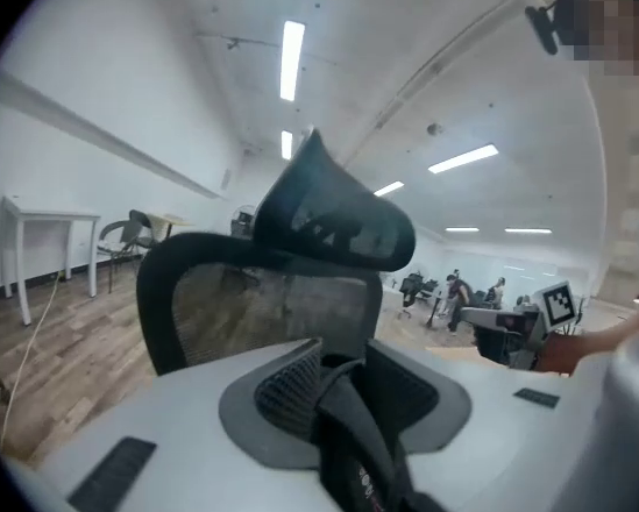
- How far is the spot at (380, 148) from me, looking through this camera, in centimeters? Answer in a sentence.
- Seen from the camera, the spot at (380, 148) lies at a depth of 358.1 cm.
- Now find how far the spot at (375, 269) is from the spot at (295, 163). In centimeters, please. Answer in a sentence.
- The vector from the spot at (295, 163) to the spot at (375, 269) has a length of 26.8 cm.
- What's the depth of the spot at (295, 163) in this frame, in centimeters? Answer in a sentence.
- In camera coordinates, the spot at (295, 163) has a depth of 14.5 cm.
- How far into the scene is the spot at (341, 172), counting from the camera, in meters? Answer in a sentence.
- The estimated depth of the spot at (341, 172) from the camera is 0.264 m.
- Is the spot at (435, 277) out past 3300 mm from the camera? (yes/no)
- Yes
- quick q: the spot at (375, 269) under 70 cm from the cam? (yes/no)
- Yes
